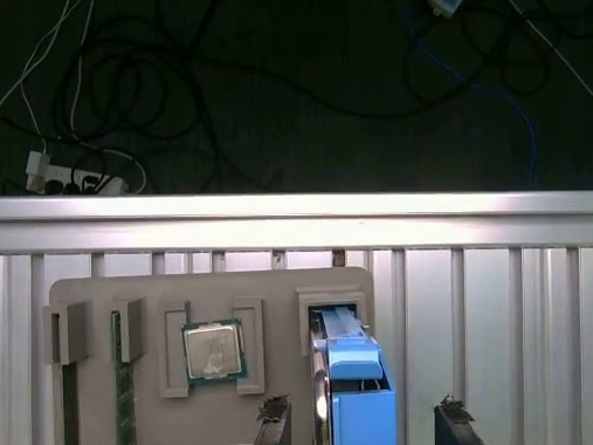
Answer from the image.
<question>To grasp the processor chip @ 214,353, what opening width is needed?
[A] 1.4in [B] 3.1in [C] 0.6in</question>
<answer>A</answer>
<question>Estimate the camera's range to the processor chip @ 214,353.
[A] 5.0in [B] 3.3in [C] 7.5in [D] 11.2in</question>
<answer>D</answer>
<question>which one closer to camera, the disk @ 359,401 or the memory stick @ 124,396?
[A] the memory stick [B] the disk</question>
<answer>B</answer>
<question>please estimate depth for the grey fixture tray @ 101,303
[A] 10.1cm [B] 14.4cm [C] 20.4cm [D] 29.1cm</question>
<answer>D</answer>
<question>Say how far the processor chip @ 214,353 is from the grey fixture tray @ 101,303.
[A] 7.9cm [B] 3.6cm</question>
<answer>A</answer>
